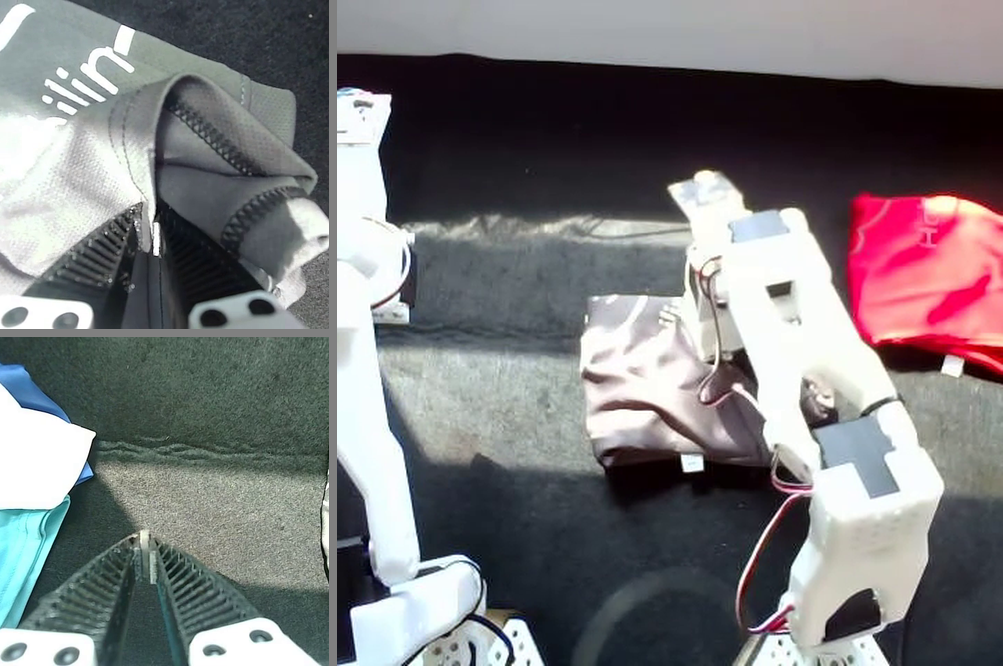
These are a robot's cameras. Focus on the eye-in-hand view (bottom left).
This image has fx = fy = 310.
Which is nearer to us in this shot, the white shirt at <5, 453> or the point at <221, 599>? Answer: point at <221, 599>
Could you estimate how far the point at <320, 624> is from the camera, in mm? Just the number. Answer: 247
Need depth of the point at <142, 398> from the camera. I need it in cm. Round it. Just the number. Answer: 22
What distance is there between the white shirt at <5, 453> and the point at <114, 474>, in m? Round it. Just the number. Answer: 0.07
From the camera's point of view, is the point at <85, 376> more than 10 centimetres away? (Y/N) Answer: Y
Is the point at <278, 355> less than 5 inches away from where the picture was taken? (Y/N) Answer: N
